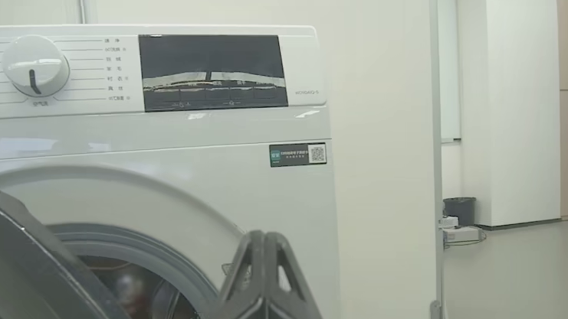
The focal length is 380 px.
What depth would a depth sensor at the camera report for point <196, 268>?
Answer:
About 38.8 cm
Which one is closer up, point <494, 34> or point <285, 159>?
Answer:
Point <285, 159>
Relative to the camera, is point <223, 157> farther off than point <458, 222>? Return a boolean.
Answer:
False
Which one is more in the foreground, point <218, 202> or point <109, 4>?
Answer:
Point <218, 202>
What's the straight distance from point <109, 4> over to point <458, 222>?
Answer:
About 296.7 cm
